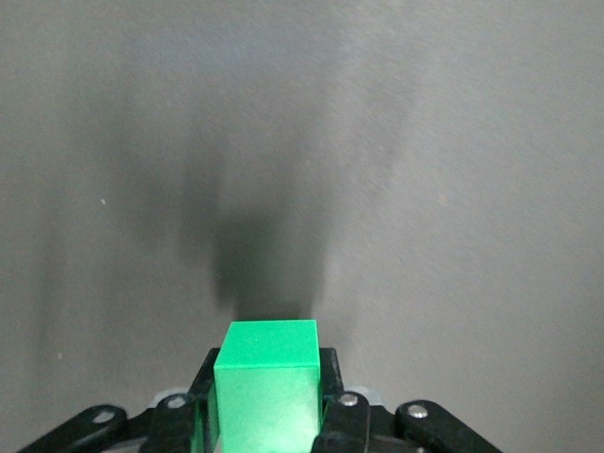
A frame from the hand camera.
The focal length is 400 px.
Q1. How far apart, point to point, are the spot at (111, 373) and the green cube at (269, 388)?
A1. 8.9 cm.

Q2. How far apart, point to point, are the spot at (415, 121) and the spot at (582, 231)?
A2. 8.7 cm.

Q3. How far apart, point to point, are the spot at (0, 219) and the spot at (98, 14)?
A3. 8.9 cm.

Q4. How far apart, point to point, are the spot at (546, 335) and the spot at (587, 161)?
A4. 7.8 cm.

